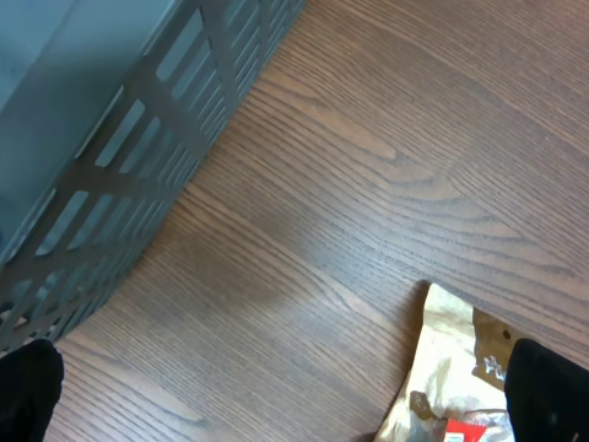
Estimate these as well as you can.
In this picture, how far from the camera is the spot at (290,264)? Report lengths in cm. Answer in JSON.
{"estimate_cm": 34.1}
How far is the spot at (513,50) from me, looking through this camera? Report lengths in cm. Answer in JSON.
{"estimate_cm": 35.3}
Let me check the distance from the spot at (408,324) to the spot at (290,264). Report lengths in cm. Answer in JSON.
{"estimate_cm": 11.3}
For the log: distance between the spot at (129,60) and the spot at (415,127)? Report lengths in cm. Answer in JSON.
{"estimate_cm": 28.9}
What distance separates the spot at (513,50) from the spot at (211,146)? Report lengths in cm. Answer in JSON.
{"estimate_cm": 27.5}
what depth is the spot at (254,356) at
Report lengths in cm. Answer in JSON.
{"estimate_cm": 33.9}
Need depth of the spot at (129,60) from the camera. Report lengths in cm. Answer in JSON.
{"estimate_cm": 10.3}
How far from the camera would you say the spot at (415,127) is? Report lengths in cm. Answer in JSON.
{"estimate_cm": 34.8}
